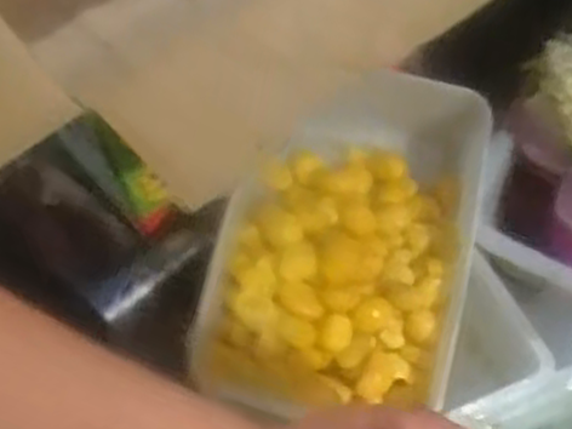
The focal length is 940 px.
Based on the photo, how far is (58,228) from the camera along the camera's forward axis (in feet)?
2.688

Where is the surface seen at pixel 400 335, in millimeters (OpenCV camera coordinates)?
(80, 84, 649)

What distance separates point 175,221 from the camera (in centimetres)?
73.9

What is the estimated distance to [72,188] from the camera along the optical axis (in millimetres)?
811

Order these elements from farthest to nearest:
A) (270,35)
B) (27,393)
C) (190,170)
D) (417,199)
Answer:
(417,199)
(270,35)
(190,170)
(27,393)

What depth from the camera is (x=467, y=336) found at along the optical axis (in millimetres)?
723

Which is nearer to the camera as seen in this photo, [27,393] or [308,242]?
[27,393]

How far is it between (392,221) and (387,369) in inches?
4.62

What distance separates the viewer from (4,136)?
0.638 metres

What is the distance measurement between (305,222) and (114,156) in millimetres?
145

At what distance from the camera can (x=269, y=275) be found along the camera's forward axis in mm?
673

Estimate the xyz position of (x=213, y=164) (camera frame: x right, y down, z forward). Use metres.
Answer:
(-0.044, -0.031, 0.582)

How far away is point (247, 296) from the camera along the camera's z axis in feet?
2.220

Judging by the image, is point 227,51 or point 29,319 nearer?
point 29,319

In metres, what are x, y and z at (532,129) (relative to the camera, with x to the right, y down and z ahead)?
(0.199, -0.069, 0.748)

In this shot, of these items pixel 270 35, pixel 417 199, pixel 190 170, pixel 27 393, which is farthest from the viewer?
pixel 417 199

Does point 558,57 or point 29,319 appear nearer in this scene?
point 29,319

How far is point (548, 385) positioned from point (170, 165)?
0.294 metres

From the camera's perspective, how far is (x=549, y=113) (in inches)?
28.53

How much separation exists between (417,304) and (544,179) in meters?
0.196

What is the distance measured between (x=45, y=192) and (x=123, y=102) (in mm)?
223

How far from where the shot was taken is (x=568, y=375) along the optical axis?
0.630 meters

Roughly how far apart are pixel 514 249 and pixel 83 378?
379 millimetres
